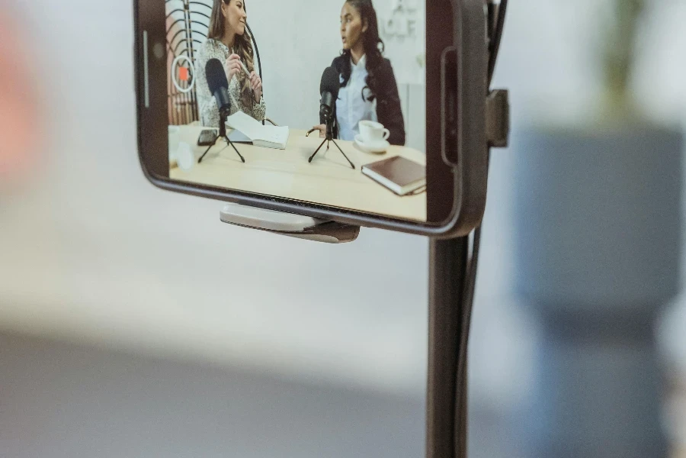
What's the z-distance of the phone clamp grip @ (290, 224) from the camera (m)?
I'd say 0.391 meters.
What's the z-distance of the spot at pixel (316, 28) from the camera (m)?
I'd say 0.411 meters.
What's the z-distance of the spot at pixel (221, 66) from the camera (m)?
I'd say 0.444 meters.
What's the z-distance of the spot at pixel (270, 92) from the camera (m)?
I'd say 0.427 meters.
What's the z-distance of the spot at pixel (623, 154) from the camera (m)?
I'd say 0.542 meters.
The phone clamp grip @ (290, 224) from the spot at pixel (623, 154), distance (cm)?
Roughly 24.0 centimeters in a straight line.
